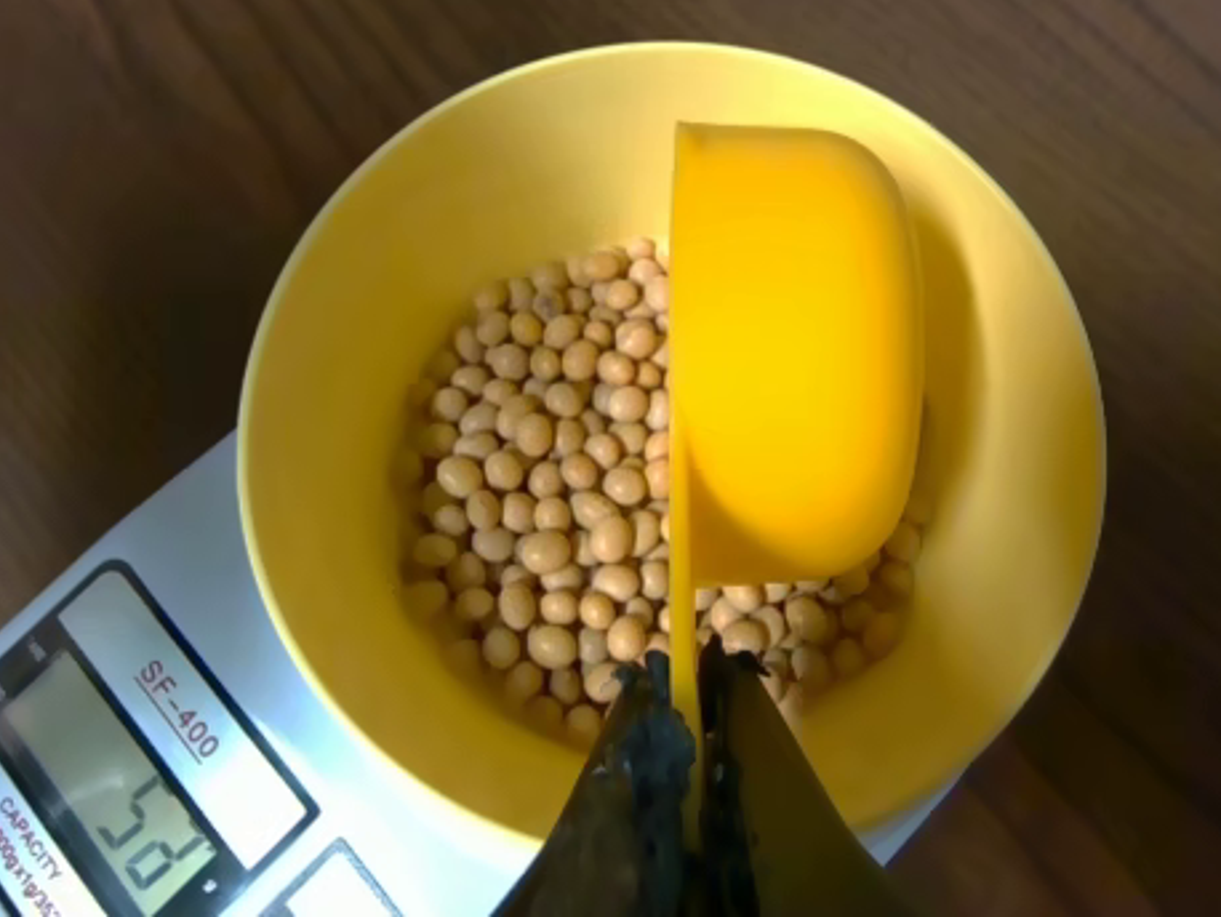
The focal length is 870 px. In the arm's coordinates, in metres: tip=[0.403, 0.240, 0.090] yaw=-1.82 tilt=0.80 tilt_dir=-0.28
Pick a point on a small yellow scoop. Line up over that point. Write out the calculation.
Small yellow scoop: pixel (795, 329)
Going straight down, the gripper lands at: (650, 757)
Offset right in the image ≈ 0.012 m
Offset up in the image ≈ 0.042 m
Image right, in the arm's axes = (cos(yaw), sin(yaw)) = (cos(-1.82), sin(-1.82)) = (-0.247, -0.969)
Image up, in the arm's axes = (-sin(yaw), cos(yaw)) = (0.969, -0.247)
Move = offset right · image right + offset up · image up = 0.012 · (-0.247, -0.969) + 0.042 · (0.969, -0.247) = (0.038, -0.022) m
Goal = tip + move = (0.403, 0.240) + (0.038, -0.022) = (0.441, 0.218) m
Distance to move = √(0.038² + (-0.022)²) = 0.044 m
Lined up already (within 0.02 m)? 0.044 ≥ 0.02, so no
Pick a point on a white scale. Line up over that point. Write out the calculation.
White scale: pixel (131, 774)
Going straight down, the gripper lands at: (650, 757)
Offset right in the image ≈ -0.101 m
Offset up in the image ≈ -0.005 m
Image right, in the arm's axes = (cos(yaw), sin(yaw)) = (cos(-1.82), sin(-1.82)) = (-0.247, -0.969)
Image up, in the arm's axes = (-sin(yaw), cos(yaw)) = (0.969, -0.247)
Move = offset right · image right + offset up · image up = -0.101 · (-0.247, -0.969) + (-0.005) · (0.969, -0.247) = (0.020, 0.099) m
Goal = tip + move = (0.403, 0.240) + (0.020, 0.099) = (0.423, 0.339) m
Distance to move = √(0.020² + 0.099²) = 0.101 m
Lined up already (within 0.02 m)? 0.101 ≥ 0.02, so no
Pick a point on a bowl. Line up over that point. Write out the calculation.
Bowl: pixel (523, 179)
Going straight down, the gripper lands at: (650, 757)
Offset right in the image ≈ -0.025 m
Offset up in the image ≈ 0.093 m
Image right, in the arm's axes = (cos(yaw), sin(yaw)) = (cos(-1.82), sin(-1.82)) = (-0.247, -0.969)
Image up, in the arm's axes = (-sin(yaw), cos(yaw)) = (0.969, -0.247)
Move = offset right · image right + offset up · image up = -0.025 · (-0.247, -0.969) + 0.093 · (0.969, -0.247) = (0.096, 0.001) m
Goal = tip + move = (0.403, 0.240) + (0.096, 0.001) = (0.499, 0.241) m
Distance to move = √(0.096² + 0.001²) = 0.096 m
Lined up already (within 0.02 m)? 0.096 ≥ 0.02, so no
